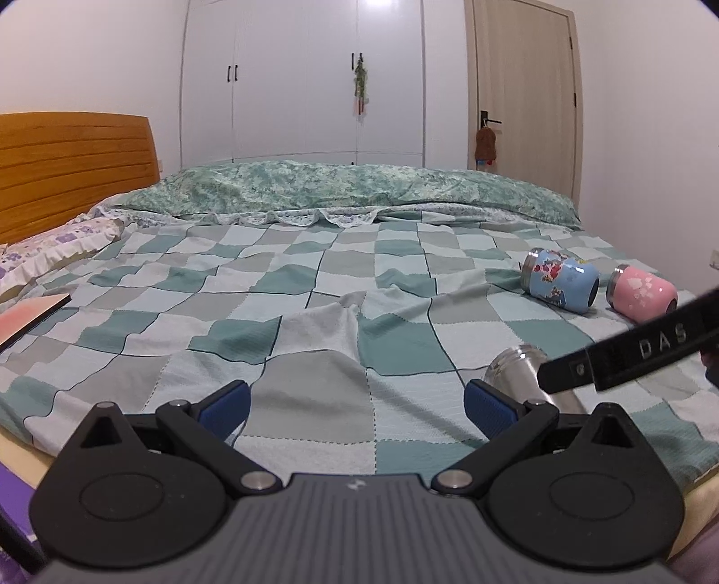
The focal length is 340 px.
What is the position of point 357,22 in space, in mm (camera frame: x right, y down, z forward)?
(1, -1846, 1667)

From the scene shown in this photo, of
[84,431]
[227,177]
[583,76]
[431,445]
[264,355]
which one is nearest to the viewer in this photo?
[84,431]

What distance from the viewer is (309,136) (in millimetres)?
2007

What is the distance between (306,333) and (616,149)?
2368mm

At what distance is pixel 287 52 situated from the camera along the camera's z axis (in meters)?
1.77

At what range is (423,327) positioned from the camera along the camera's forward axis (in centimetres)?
39.3

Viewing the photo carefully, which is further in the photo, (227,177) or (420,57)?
(420,57)

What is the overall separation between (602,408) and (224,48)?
266.7 cm

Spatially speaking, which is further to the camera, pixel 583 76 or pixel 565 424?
pixel 583 76

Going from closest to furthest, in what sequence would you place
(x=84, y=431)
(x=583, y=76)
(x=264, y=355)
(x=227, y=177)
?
(x=84, y=431), (x=264, y=355), (x=227, y=177), (x=583, y=76)

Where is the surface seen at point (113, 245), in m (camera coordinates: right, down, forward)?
(-0.719, -0.161, 0.787)

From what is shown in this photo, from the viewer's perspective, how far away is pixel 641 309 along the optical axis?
14.38 inches

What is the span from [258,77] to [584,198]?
8.194ft

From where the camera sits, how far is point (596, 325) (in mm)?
383

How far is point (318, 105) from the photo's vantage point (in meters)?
1.92

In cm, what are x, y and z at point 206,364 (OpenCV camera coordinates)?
(-14.3, 6.1, 29.4)

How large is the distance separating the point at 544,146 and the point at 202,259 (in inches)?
91.16

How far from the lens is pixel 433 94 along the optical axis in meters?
1.86

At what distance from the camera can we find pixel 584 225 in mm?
2051

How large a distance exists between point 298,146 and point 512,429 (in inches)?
88.97

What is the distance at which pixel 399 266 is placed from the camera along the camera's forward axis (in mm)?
599

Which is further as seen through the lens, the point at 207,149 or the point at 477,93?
the point at 207,149

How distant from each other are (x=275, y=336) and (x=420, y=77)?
215.6 centimetres
